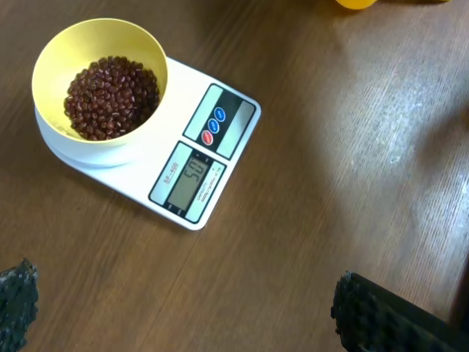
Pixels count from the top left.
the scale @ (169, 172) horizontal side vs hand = left
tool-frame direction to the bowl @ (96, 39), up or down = up
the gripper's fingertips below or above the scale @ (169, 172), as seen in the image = below
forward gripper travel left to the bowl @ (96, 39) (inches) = 10.3
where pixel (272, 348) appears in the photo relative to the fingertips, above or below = below
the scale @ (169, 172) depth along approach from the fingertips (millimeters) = 219
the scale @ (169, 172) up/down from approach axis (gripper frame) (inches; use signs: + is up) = -2.6
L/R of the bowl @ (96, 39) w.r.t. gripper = left
